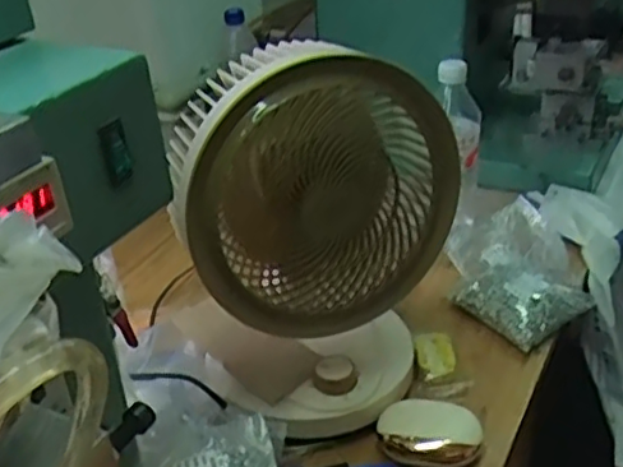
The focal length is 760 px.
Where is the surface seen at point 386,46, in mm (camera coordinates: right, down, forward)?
(114, -286, 1171)

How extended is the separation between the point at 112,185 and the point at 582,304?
0.591 m

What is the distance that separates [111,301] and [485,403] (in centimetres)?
37.0

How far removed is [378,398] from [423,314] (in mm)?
219

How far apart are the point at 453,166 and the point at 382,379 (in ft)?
0.673

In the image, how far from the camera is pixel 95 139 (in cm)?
35.0

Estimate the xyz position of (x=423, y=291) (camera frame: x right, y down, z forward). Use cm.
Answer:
(12.9, 6.7, 87.9)

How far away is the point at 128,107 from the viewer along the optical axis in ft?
1.188

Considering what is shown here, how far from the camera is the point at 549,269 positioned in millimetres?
842

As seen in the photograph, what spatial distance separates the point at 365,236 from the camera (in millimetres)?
629

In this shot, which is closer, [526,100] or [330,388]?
[330,388]

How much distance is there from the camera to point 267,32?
54.16 inches

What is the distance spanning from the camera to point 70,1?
1.169m

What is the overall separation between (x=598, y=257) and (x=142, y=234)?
575 millimetres

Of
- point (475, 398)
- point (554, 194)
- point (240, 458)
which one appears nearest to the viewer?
point (240, 458)

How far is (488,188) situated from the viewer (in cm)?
112.3

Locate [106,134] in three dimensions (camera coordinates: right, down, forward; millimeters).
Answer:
(-94, -45, 352)

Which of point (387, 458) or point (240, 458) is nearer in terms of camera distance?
point (240, 458)

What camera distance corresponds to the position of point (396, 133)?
2.069 ft

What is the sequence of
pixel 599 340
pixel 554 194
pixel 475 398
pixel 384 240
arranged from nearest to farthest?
1. pixel 384 240
2. pixel 475 398
3. pixel 599 340
4. pixel 554 194

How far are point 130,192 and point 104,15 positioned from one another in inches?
34.89

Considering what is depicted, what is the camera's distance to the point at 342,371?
2.217 ft
